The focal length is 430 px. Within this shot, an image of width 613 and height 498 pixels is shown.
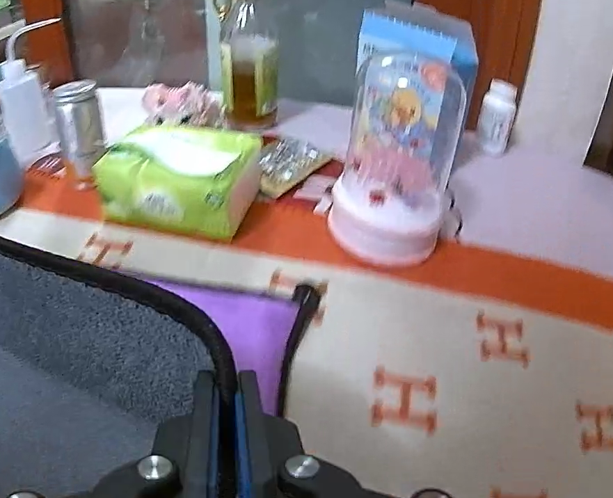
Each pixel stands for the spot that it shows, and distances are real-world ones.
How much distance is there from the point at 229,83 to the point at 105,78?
0.38 meters

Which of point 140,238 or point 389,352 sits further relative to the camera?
point 140,238

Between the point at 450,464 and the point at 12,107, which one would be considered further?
the point at 12,107

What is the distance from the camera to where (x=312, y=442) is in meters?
0.25

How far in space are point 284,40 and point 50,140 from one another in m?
0.40

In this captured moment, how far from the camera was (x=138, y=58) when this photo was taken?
0.69 meters

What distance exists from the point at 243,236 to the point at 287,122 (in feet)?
0.87

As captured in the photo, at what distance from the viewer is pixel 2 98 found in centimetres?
42.6

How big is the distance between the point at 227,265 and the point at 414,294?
6.30 inches

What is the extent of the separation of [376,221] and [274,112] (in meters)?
0.28

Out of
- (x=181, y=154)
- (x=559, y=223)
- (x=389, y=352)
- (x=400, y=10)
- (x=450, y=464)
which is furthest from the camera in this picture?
(x=559, y=223)

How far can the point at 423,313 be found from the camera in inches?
13.30

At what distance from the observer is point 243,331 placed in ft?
0.96

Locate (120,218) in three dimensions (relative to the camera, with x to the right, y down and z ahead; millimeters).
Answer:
(-177, -31, 381)

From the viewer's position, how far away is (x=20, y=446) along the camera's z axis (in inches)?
5.74

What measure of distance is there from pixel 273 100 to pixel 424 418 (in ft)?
1.44

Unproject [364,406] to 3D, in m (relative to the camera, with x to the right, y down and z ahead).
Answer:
(0.041, 0.104, 0.270)

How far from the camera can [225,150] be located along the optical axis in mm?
367

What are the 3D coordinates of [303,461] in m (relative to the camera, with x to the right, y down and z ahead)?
(0.001, 0.043, 0.078)

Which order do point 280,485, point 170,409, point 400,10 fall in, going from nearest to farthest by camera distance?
point 280,485 → point 170,409 → point 400,10

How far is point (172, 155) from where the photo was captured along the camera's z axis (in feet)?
1.16

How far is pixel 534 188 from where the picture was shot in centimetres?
53.2

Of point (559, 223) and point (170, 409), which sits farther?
point (559, 223)
